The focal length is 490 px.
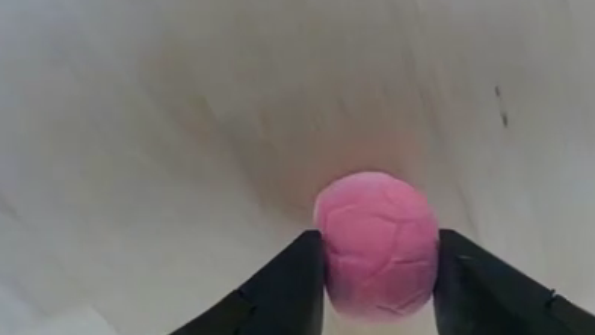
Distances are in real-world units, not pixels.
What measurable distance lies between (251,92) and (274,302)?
0.157 feet

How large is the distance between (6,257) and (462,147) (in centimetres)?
10.5

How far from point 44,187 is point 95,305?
0.031 m

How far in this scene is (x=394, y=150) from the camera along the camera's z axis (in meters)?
0.113

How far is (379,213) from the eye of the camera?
9.7cm

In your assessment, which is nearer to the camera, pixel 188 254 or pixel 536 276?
pixel 188 254

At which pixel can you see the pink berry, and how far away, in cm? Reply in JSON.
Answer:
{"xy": [375, 242], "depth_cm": 9.5}

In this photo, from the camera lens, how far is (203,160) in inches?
4.21

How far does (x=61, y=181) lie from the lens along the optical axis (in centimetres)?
10.4

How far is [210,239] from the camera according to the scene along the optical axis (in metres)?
0.115

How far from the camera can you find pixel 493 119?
11.4 centimetres

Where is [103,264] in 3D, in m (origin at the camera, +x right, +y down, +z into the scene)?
(-0.043, 0.022, 0.114)

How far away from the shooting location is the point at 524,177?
0.122m

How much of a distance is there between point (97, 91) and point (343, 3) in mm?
51

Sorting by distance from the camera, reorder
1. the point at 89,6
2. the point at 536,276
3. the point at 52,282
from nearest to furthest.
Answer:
the point at 89,6 < the point at 52,282 < the point at 536,276

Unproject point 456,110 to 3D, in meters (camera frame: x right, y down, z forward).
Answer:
(0.037, -0.013, 0.111)

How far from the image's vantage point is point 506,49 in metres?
0.107
